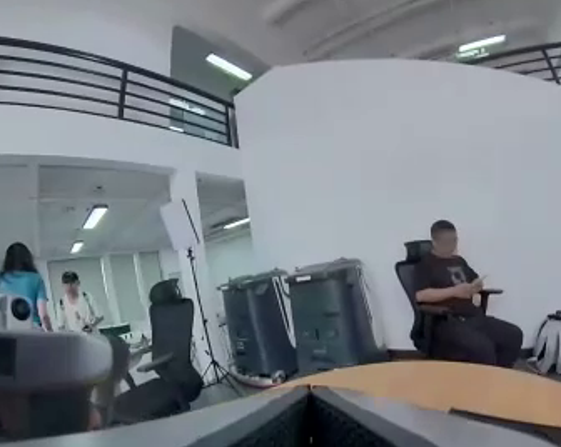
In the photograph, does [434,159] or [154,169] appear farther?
[154,169]

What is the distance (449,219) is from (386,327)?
1.213 metres

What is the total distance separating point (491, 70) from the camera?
5.697ft

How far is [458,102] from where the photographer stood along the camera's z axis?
1941 mm

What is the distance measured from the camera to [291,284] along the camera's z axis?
2.104 m

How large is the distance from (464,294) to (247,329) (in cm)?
193.9

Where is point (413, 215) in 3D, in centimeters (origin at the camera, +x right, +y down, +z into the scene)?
(122.8, -10.2, 217.3)

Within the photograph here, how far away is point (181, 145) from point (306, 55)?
16.354 ft

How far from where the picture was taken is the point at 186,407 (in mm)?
1262

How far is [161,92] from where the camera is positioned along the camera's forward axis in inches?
125.10

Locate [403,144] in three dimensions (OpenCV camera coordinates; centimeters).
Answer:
(116.0, -80.2, 227.2)

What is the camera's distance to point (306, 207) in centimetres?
297.1

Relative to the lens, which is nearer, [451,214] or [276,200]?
[451,214]

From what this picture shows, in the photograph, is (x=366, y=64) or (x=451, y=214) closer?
(x=451, y=214)

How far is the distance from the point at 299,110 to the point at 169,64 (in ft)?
7.220

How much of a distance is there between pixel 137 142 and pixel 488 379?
133.06 inches

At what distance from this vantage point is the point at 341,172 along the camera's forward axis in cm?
269.0

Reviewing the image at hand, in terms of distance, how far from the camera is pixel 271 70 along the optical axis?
3533 mm

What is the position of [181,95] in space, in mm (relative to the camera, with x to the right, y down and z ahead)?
(-1453, -1889, 3539)

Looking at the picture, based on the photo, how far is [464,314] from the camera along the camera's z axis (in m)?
1.346

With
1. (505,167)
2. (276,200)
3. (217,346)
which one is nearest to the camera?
(505,167)

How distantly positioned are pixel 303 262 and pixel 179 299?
1611 mm

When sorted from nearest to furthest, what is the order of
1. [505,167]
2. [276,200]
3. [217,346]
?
1. [505,167]
2. [217,346]
3. [276,200]
